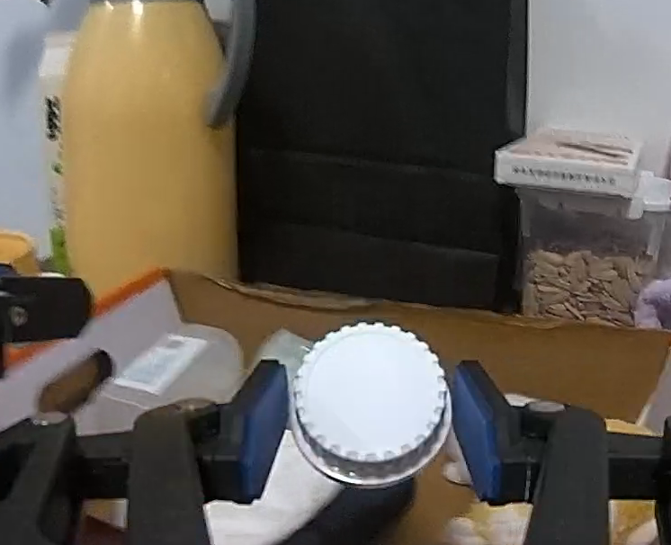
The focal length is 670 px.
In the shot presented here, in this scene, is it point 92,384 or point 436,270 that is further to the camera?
point 436,270

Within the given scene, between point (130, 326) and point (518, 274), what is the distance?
0.305 metres

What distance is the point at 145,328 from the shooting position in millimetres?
407

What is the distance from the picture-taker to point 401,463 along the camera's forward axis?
0.453ft

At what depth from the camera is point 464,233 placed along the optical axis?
0.516 m

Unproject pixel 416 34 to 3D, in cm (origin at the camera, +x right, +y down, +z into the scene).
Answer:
(6.2, -18.4, 49.3)

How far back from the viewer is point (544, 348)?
1.207ft

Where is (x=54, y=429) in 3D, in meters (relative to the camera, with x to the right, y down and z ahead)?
(-0.040, 0.023, 0.088)

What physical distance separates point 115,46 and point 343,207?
0.749ft

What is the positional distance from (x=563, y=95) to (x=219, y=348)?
39.6 cm

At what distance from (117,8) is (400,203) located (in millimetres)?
268

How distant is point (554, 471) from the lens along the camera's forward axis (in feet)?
0.254

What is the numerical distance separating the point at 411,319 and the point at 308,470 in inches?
5.53

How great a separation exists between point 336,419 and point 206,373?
0.202 meters

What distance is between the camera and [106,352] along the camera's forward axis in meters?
0.372

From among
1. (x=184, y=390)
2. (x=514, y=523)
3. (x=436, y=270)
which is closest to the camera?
(x=514, y=523)

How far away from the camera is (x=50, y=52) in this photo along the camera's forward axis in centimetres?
57.4

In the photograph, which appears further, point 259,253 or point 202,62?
point 259,253

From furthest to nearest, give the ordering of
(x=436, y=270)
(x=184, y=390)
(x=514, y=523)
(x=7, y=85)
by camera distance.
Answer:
(x=7, y=85) → (x=436, y=270) → (x=184, y=390) → (x=514, y=523)

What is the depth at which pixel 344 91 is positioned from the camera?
21.12 inches

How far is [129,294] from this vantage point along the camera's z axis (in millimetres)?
397

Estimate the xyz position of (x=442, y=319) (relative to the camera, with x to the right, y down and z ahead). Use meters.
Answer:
(0.062, 0.028, 0.383)
